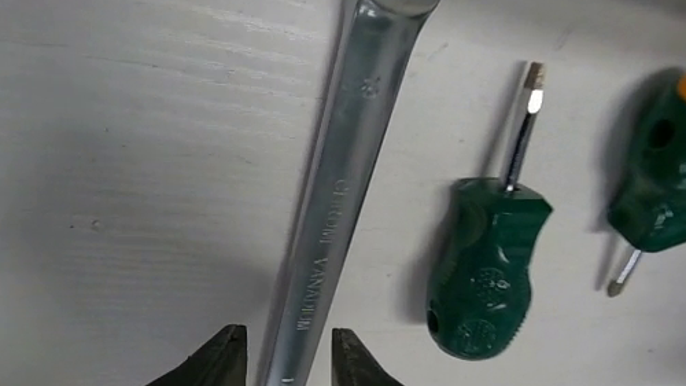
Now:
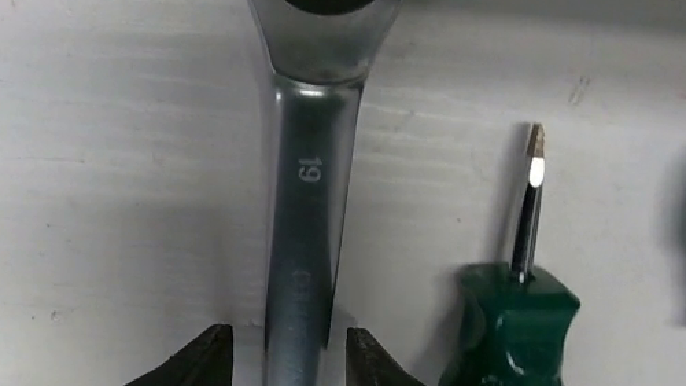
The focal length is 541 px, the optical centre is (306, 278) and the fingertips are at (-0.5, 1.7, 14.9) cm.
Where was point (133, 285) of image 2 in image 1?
[179, 192]
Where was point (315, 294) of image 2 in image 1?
[349, 201]
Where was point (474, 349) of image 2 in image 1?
[471, 246]
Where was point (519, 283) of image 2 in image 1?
[507, 192]
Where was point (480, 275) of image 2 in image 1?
[475, 186]
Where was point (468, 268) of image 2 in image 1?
[462, 182]
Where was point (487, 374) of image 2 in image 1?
[482, 264]
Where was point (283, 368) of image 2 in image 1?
[307, 272]
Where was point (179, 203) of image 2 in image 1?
[236, 112]
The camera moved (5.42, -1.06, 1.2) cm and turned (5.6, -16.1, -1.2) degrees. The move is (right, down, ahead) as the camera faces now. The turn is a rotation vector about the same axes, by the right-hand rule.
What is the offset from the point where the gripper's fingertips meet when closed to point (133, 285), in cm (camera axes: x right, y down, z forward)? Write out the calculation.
Same point in image 1: (179, 192)
Lens distortion: small
Corrected for the turn = (179, 192) rotated by (-5.6, 16.1, 1.2) degrees = (335, 246)
Shift in x = 335 - 133 = 202 px
Pixels from centre = 335 - 306 = 29 px
Depth = (focal length * move right - pixels from centre * move ahead) / shift = (541 * 5.42 - 29 * 1.2) / 202 = (2932.22 - 34.8) / 202 = 2897.42 / 202 = 14.3 cm
Right of the camera = (x - centre x) * depth / focal length = (133 - 306) * 14.3 / 541 = -4.6 cm
Down from the camera = (y - centre y) * depth / focal length = (285 - 278) * 14.3 / 541 = 0.2 cm
Offset = (right, down, depth) - fingertips = (-4.6, 0.2, 14.3) - (-0.5, 1.7, 14.9) = (-4.1, -1.5, -0.6) cm
Would closing now pinch that exact spot? maybe
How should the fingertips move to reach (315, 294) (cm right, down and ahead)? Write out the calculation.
Same point in image 1: (349, 201)
Lens distortion: small
Corrected for the turn = (349, 201) rotated by (-5.6, 16.1, 1.2) degrees = (510, 254)
Shift in x = 510 - 315 = 195 px
Pixels from centre = 510 - 306 = 204 px
Depth = (focal length * move right - pixels from centre * move ahead) / shift = (541 * 5.42 - 204 * 1.2) / 195 = (2932.22 - 244.8) / 195 = 2687.42 / 195 = 13.8 cm
Right of the camera = (x - centre x) * depth / focal length = (315 - 306) * 13.8 / 541 = 0.2 cm
Down from the camera = (y - centre y) * depth / focal length = (294 - 278) * 13.8 / 541 = 0.4 cm
Offset = (right, down, depth) - fingertips = (0.2, 0.4, 13.8) - (-0.5, 1.7, 14.9) = (0.7, -1.3, -1.1) cm
Would closing now pinch that exact spot? maybe
